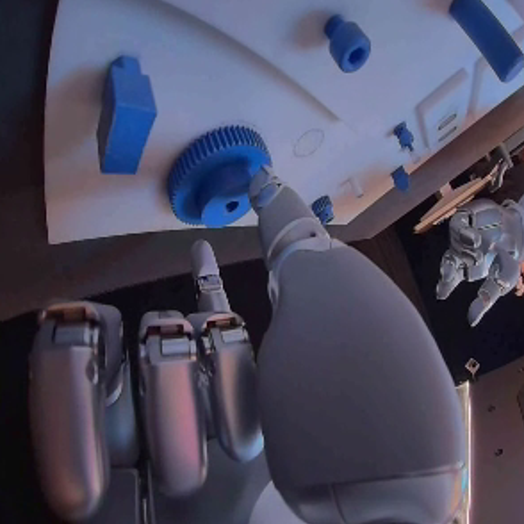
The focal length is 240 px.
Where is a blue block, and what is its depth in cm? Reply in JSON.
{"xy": [125, 111], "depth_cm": 5.0}
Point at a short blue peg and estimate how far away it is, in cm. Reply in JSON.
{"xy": [346, 40], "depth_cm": 6.0}
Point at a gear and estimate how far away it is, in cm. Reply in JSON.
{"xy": [218, 173], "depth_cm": 11.2}
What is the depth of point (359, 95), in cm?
10.6
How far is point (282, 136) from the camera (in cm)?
13.0
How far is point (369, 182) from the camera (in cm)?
26.6
